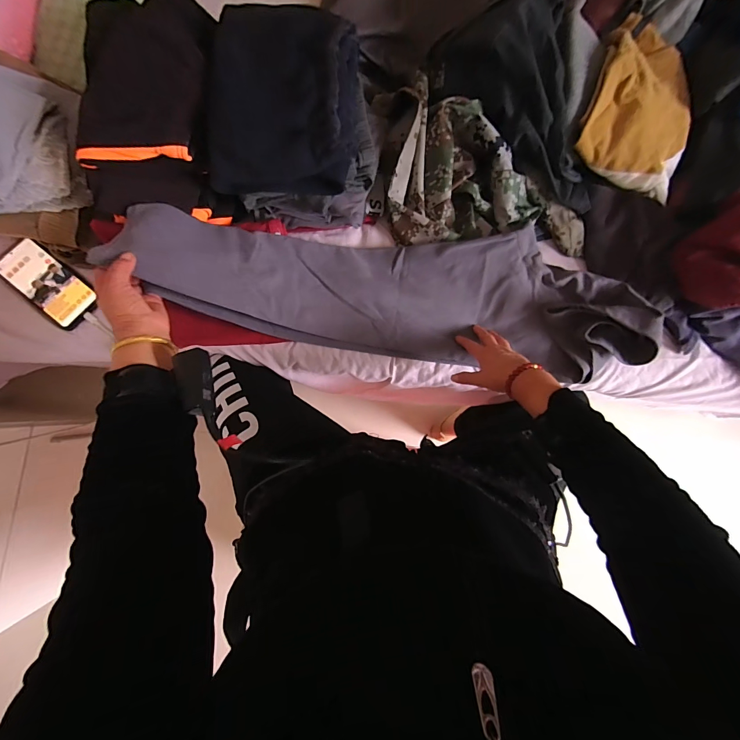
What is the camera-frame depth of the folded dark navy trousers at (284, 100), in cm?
46.9
